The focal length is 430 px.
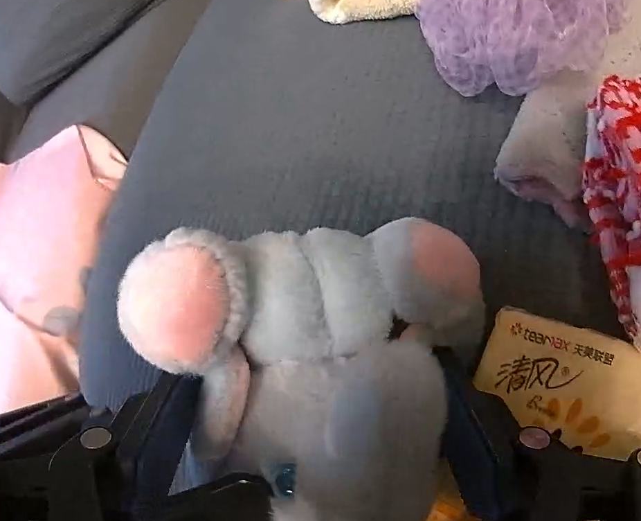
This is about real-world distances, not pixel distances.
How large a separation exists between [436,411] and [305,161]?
13.9 centimetres

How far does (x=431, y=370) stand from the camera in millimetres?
96

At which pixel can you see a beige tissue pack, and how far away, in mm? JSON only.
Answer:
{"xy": [572, 393], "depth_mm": 86}

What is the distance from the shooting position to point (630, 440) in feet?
0.24

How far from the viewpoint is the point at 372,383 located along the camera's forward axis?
91 mm

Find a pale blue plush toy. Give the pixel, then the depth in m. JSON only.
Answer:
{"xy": [322, 393], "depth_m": 0.092}

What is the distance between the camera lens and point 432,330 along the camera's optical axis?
0.342 ft

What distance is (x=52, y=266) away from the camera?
0.36 m

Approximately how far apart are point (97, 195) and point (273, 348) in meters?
0.33

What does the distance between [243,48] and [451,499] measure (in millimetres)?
303

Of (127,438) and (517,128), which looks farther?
(517,128)

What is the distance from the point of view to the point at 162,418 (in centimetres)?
8.4

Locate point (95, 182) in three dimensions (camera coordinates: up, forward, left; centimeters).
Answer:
(7.1, 35.9, 21.0)

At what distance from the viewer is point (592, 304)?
0.11 m

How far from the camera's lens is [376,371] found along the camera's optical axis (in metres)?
0.09

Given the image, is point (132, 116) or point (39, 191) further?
point (39, 191)

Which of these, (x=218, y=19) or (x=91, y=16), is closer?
(x=218, y=19)

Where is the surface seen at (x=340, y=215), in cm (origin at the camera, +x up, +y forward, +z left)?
(1.9, 17.8, -0.8)

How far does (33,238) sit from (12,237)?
11.7 centimetres

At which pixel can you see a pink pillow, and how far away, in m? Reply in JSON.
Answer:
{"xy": [17, 254], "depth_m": 0.439}
